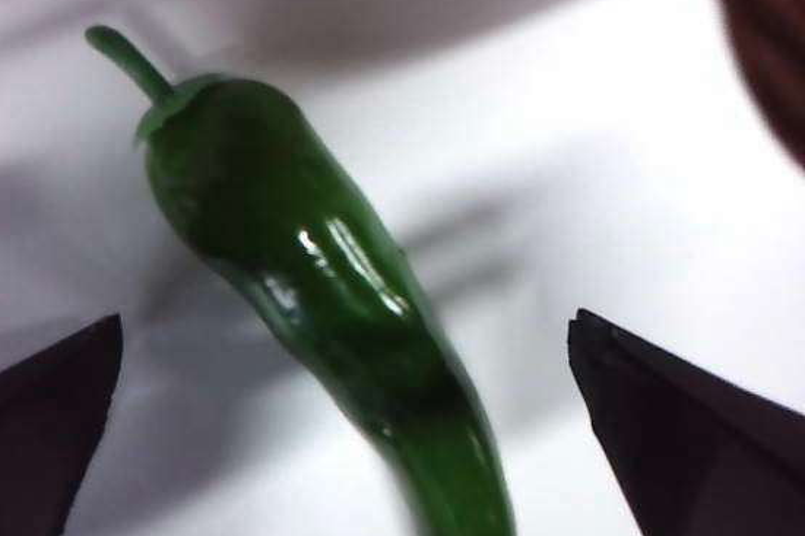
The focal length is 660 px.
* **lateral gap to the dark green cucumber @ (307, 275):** Left: 0.7 cm.
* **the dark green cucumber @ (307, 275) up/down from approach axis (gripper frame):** Up: 1.9 cm.
